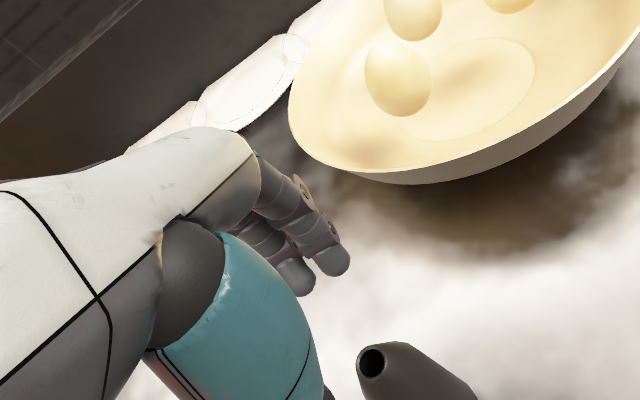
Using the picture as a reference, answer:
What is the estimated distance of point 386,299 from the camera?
1.267ft

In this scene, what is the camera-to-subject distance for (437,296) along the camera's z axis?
0.36 m

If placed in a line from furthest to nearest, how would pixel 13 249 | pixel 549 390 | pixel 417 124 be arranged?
pixel 417 124, pixel 549 390, pixel 13 249

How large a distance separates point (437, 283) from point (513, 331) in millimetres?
73

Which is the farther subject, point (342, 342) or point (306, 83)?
point (306, 83)

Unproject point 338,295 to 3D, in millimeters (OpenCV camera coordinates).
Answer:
(18, 94, 417)

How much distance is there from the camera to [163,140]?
4.94 inches

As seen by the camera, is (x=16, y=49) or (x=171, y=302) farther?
(x=16, y=49)

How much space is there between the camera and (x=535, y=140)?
1.080ft

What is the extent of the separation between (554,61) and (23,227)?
1.539 feet

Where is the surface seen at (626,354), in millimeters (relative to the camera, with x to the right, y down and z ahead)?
(196, 99, 270)

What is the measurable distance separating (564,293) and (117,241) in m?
0.32

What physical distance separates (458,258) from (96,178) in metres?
0.33

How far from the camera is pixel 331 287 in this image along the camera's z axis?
42.8 cm

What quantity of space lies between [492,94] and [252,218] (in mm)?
336

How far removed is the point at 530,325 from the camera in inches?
12.19

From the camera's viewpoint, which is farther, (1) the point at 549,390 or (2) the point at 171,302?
(1) the point at 549,390

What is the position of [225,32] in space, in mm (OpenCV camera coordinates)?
(-178, -316, 798)

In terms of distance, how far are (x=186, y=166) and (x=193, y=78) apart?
796 mm

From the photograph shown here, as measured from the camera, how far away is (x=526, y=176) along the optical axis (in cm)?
38.0

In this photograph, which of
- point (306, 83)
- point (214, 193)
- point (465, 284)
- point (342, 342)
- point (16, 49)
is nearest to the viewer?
point (214, 193)

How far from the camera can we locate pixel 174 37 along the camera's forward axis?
0.78 meters

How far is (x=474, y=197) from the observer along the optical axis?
39.7 cm
